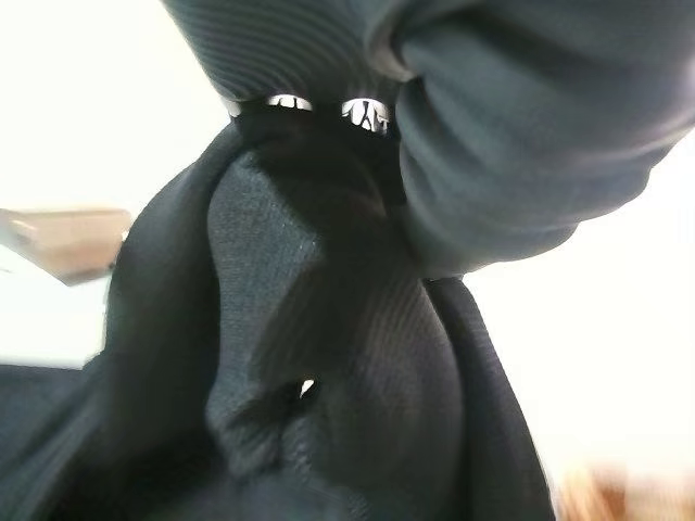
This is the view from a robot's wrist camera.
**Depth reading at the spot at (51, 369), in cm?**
13.1

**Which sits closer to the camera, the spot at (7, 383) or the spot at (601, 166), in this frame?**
spot at (601, 166)

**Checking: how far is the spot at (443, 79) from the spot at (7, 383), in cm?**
18.5

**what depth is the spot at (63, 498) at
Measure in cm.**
11.0

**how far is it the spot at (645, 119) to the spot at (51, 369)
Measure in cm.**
19.5

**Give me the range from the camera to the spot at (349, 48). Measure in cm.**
8.3

